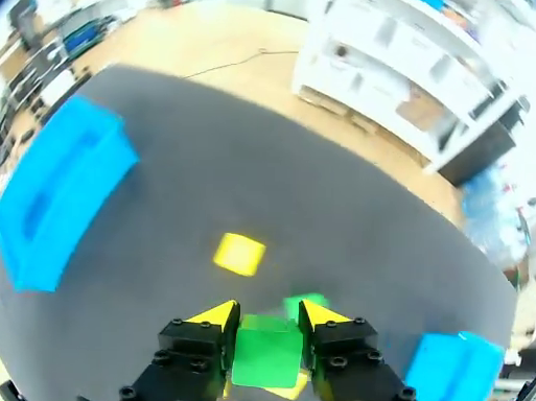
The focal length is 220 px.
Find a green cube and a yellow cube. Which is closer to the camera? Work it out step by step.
Green cube: at (268, 346), depth ≈ 9.1 cm
Yellow cube: at (240, 252), depth ≈ 19.2 cm
Depths: 9.1 < 19.2
Answer: green cube
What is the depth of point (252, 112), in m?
0.281
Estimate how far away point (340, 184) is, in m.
0.260
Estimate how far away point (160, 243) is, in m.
0.211
